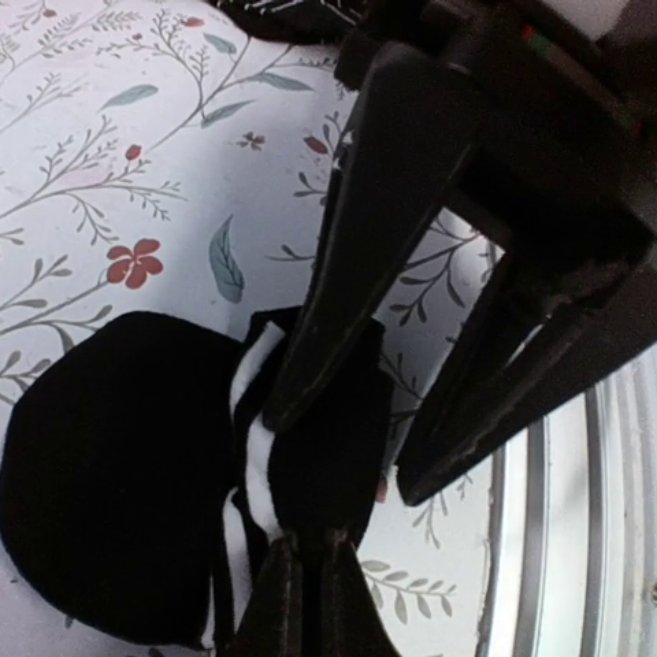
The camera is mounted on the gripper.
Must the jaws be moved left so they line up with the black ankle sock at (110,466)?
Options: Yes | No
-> Yes
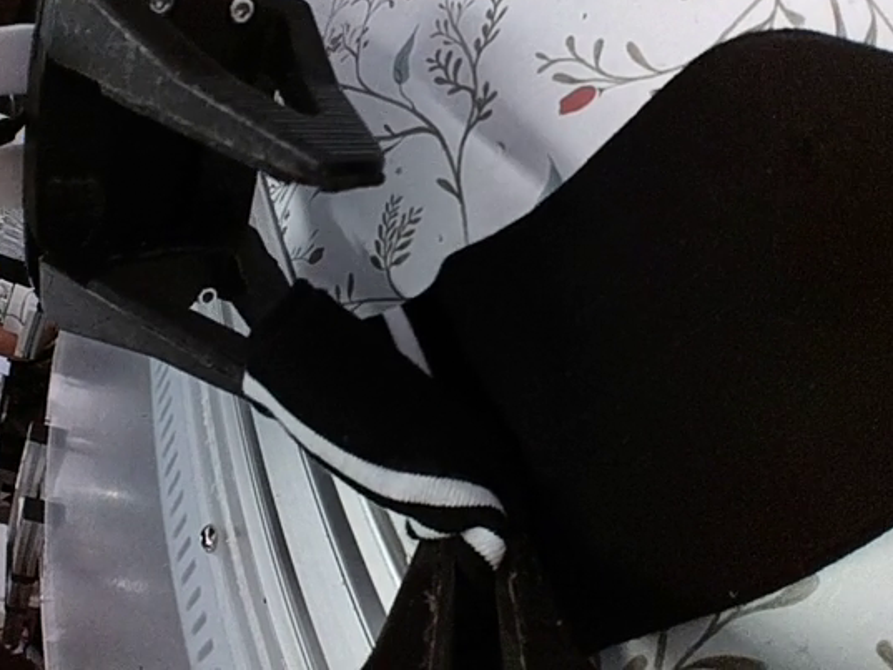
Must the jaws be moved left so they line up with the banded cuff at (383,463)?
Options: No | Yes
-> Yes
